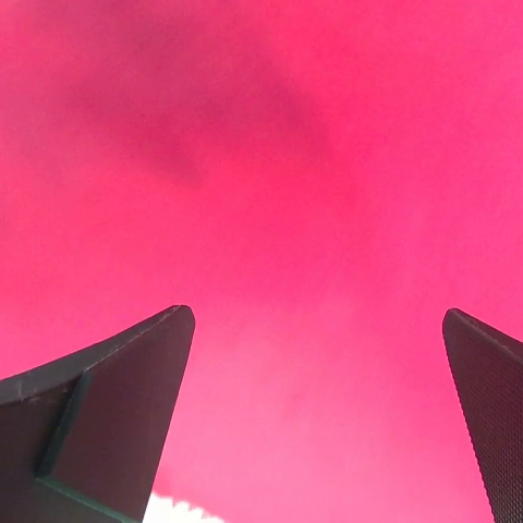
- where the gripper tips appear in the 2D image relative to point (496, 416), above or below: Above.
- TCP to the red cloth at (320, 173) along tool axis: 0.082 metres.
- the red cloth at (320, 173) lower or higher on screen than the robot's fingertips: Higher.
